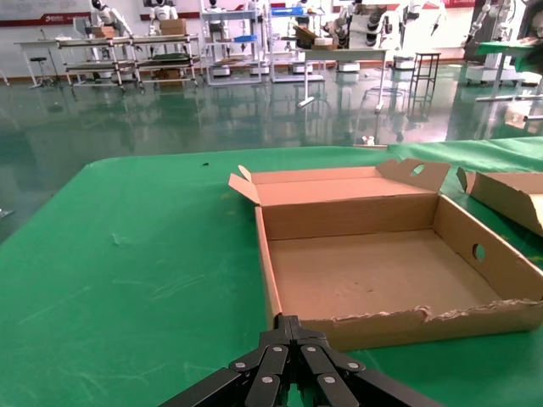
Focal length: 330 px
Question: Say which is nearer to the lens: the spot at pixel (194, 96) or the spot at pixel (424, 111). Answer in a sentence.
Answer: Depth-wise, of the spot at pixel (194, 96) and the spot at pixel (424, 111), the nearer is the spot at pixel (424, 111).

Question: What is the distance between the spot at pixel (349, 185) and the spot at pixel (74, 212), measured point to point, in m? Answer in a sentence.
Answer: Measured in 3D, the distance from the spot at pixel (349, 185) to the spot at pixel (74, 212) is 0.44 m.

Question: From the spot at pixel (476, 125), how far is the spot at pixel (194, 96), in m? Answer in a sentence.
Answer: Going straight from the spot at pixel (476, 125) to the spot at pixel (194, 96) covers 3.24 m.

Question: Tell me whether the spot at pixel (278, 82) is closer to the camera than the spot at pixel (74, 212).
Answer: No.

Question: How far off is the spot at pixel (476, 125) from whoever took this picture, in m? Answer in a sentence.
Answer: The spot at pixel (476, 125) sits 3.09 m from the camera.

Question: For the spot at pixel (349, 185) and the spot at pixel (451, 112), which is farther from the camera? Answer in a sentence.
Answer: Looking at the spot at pixel (349, 185) and the spot at pixel (451, 112), the one further back is the spot at pixel (451, 112).

